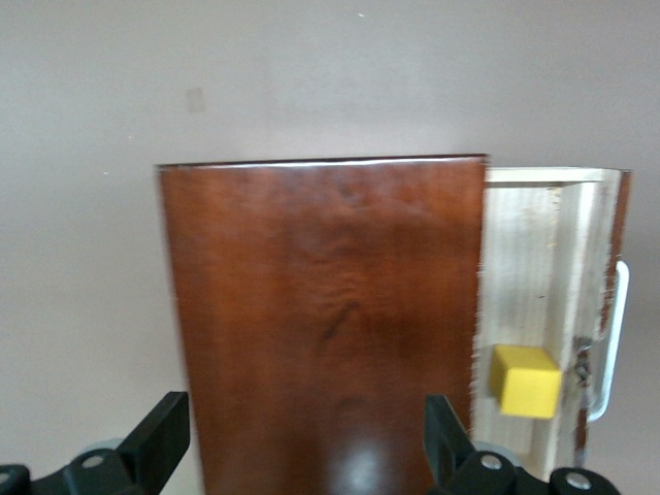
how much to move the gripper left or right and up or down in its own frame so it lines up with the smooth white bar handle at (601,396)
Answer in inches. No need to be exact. Right: 11 in, down: 4 in
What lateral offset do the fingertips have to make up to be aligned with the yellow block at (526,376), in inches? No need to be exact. Right: 7 in
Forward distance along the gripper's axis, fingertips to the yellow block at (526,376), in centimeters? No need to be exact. About 20 cm
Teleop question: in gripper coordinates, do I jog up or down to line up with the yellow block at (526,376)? Down
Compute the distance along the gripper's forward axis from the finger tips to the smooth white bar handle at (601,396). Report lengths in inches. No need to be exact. About 8 in
